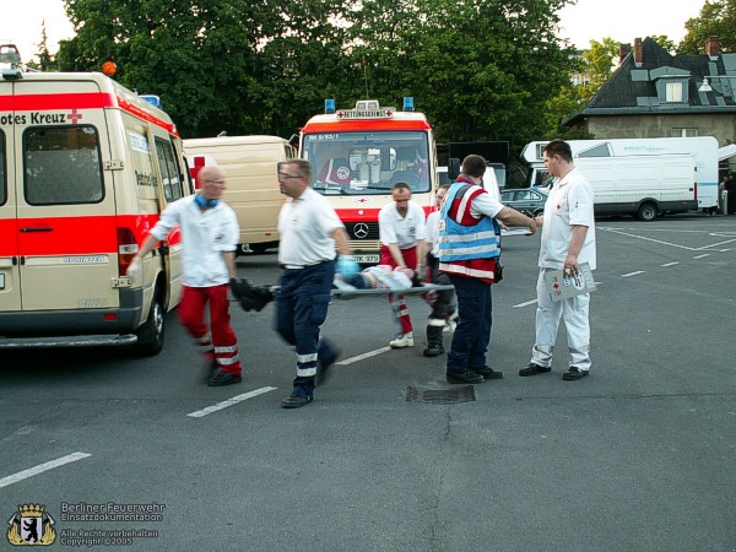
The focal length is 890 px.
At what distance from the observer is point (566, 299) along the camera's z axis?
24.6 ft

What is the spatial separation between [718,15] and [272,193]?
180 ft

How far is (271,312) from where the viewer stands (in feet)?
40.7

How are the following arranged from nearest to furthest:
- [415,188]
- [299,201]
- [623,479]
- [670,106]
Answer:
1. [623,479]
2. [299,201]
3. [415,188]
4. [670,106]

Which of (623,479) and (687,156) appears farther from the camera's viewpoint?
(687,156)

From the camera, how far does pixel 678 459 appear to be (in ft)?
17.4

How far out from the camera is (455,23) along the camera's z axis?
43875mm

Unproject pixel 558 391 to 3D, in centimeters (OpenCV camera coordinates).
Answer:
(153, 93, 710)

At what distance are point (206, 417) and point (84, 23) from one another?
35.4 m

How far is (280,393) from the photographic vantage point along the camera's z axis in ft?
23.8

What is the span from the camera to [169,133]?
10609 millimetres

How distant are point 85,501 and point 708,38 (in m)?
64.1

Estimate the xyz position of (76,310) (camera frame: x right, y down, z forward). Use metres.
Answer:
(-2.51, 0.30, 7.64)

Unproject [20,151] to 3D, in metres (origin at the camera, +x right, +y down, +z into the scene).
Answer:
(-3.02, -1.08, 7.70)

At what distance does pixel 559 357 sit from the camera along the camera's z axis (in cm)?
852

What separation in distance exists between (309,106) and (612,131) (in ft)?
72.9

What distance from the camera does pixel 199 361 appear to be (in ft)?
28.6

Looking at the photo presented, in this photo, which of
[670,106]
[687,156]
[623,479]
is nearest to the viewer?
[623,479]

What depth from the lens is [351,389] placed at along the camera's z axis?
732 cm

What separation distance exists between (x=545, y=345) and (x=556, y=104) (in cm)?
5829

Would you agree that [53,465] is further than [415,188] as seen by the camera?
No

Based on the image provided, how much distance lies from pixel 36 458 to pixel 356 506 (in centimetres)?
221

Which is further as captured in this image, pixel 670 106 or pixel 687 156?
pixel 670 106
